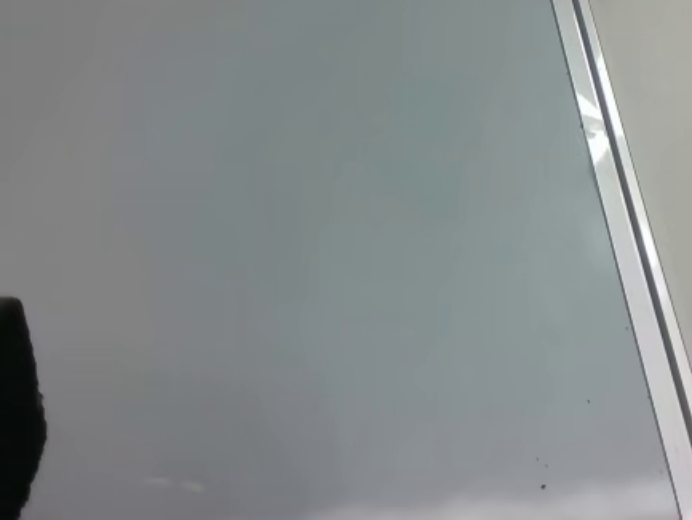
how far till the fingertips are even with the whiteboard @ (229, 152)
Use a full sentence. The fingertips would come level with the whiteboard @ (229, 152) after a forward move of 297 millimeters.
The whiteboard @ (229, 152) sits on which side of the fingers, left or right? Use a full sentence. With respect to the fingers, the whiteboard @ (229, 152) is located on the left.
